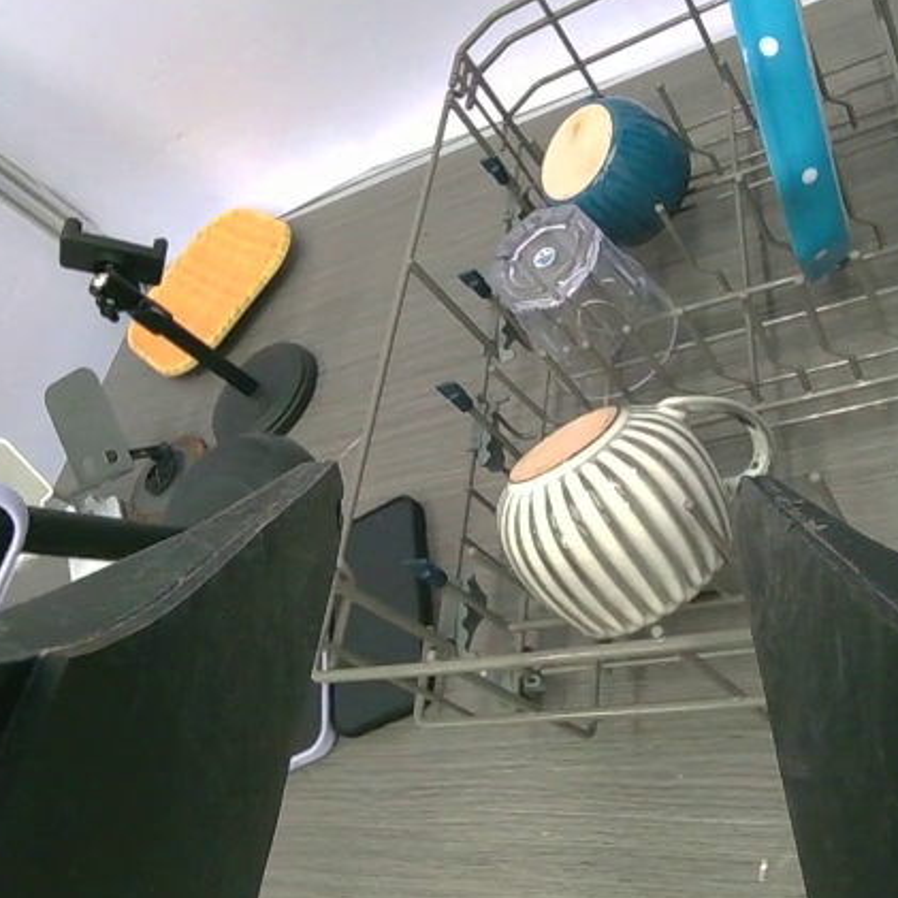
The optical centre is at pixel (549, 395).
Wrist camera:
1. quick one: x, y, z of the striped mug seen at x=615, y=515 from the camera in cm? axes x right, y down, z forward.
(2.6, 4.7, 32.8)
